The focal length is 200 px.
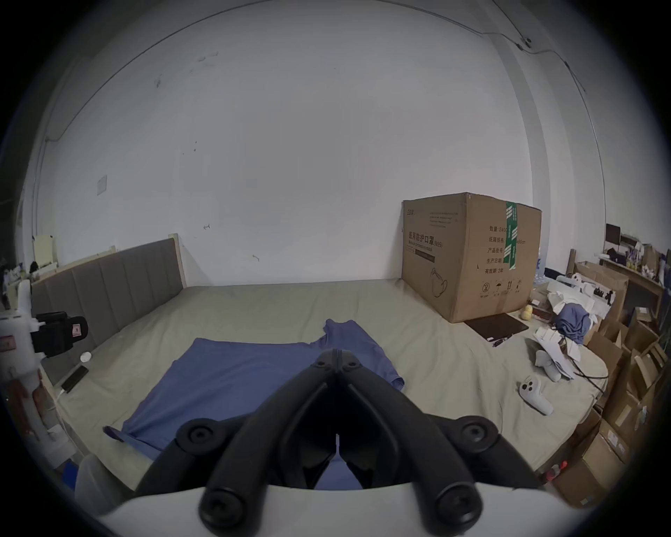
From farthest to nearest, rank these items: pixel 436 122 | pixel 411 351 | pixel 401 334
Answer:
pixel 436 122 → pixel 401 334 → pixel 411 351

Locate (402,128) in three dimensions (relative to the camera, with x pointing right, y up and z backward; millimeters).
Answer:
(434, 898, -1023)

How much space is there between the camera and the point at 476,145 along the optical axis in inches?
41.51

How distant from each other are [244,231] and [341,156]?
74.6 centimetres

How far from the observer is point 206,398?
1.138 ft

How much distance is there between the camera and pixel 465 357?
1.557 ft

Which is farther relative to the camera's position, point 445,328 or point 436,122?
point 436,122

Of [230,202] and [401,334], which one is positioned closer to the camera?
[401,334]

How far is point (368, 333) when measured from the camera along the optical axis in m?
0.659

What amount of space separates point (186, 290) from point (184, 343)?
69.7 centimetres

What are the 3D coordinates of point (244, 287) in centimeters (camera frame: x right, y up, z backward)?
(-56.2, -11.2, -115.1)

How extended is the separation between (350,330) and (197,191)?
1.253m

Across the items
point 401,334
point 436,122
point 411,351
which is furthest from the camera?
point 436,122

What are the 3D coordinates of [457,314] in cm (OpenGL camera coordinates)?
(48.5, -18.0, -67.6)

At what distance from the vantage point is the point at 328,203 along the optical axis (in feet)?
3.710

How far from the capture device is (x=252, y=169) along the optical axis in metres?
1.042

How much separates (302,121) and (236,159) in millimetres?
471

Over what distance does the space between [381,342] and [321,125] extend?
1.196 meters

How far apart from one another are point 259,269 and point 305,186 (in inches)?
23.09

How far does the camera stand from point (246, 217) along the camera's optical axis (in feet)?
3.660

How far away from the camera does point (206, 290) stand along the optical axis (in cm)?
108.6

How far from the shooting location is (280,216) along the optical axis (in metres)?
1.129

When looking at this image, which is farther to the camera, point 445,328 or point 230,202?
point 230,202
